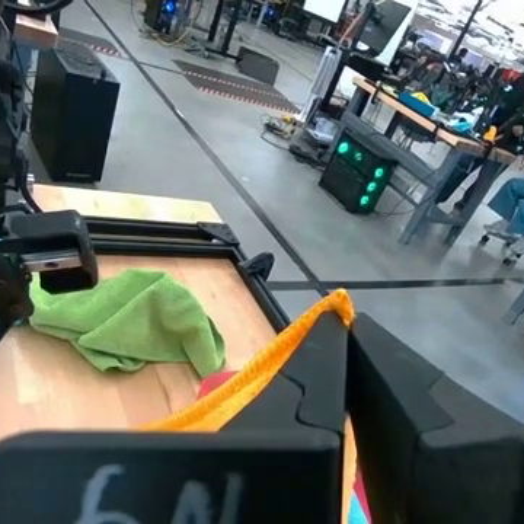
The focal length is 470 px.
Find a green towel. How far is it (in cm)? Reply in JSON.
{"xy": [133, 322], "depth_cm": 52.2}
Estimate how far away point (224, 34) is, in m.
5.782
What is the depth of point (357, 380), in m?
0.089
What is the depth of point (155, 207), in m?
0.846
